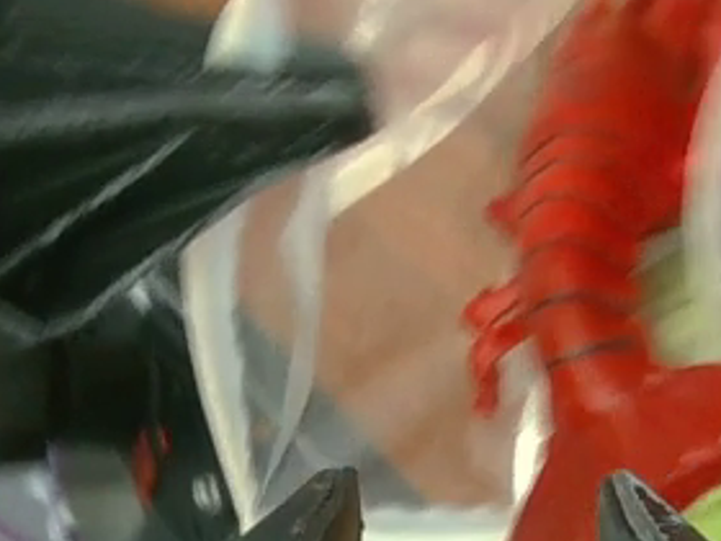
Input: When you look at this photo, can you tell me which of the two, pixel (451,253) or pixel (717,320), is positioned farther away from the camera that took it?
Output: Pixel (451,253).
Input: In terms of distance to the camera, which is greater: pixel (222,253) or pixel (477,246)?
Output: Pixel (477,246).
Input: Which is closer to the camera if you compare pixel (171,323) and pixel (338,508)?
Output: Pixel (338,508).
